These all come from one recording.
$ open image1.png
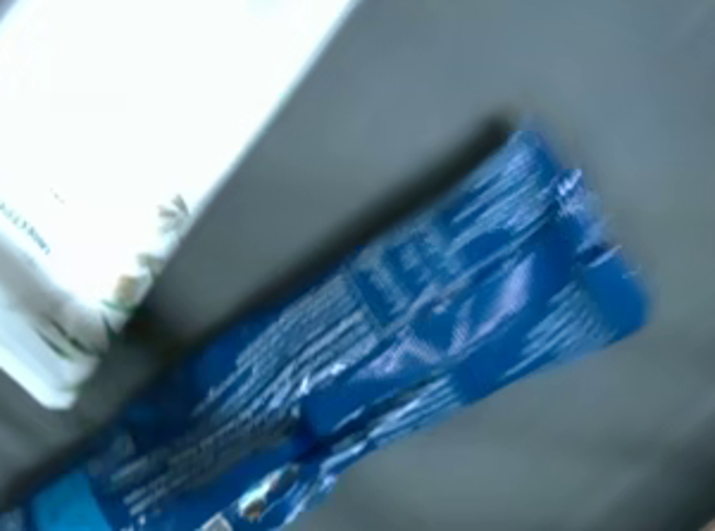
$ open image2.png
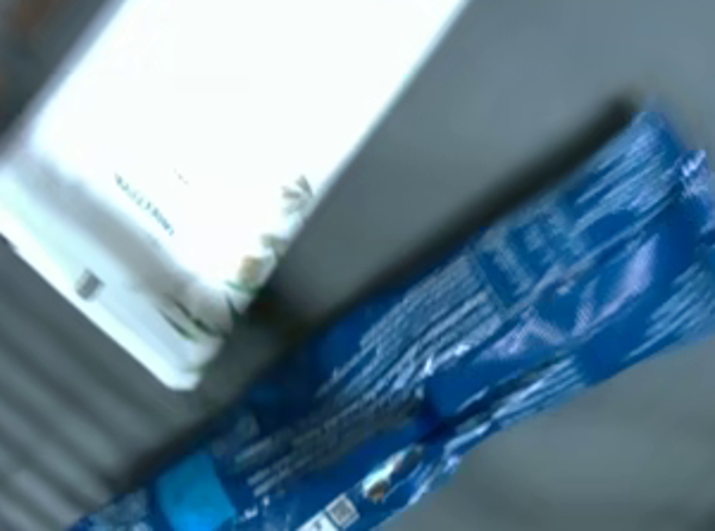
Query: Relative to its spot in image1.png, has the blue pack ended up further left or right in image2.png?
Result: right
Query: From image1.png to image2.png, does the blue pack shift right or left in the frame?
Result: right
